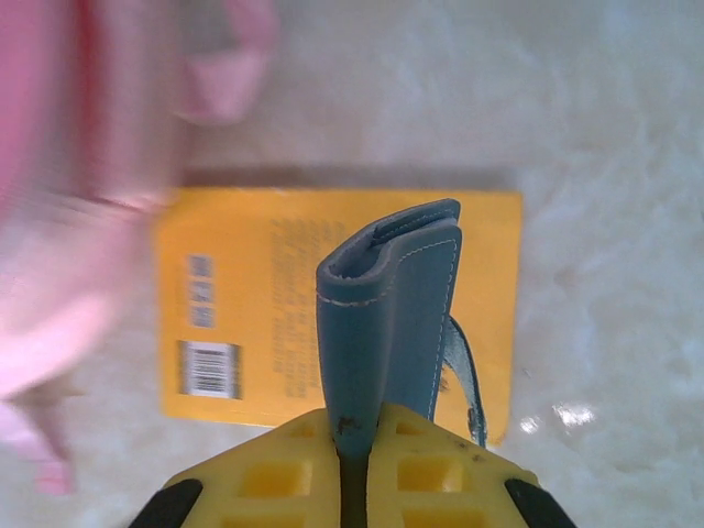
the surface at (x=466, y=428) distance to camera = 243 millimetres
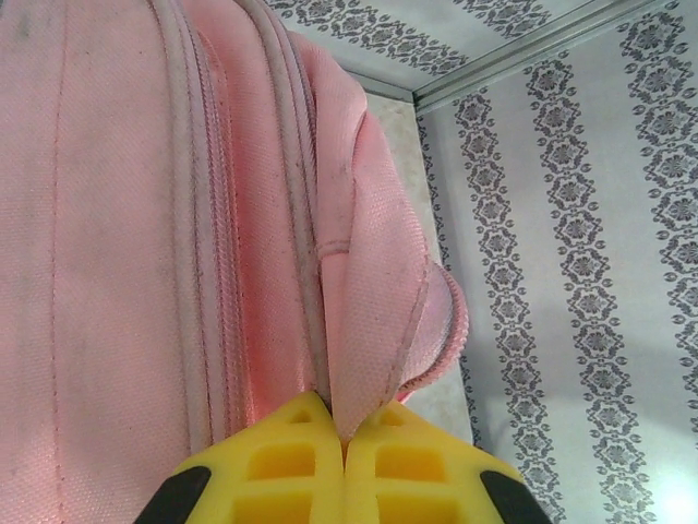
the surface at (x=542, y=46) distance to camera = 664 millimetres
